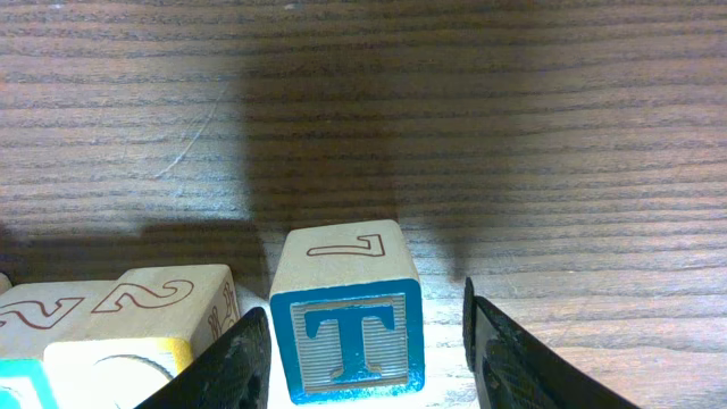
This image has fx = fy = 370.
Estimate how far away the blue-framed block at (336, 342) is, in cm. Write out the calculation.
Physical size ≈ 3.1 cm
Opposite edges: (280, 348), (421, 334)
Apparent size = sqrt((421 - 280)^2 + (348 - 334)^2) = 142 px
Distance from the camera = focal length * physical size / apparent size = 370 * 3.1 / 142 = 8.1 cm
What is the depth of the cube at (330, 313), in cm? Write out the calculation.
Physical size ≈ 3.1 cm
Opposite edges: (273, 319), (421, 304)
Apparent size = sqrt((421 - 273)^2 + (319 - 304)^2) = 149 px
Distance from the camera = focal length * physical size / apparent size = 370 * 3.1 / 149 = 7.7 cm
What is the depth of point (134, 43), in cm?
8.3
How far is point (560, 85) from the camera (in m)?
0.090
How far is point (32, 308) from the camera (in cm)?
9.1
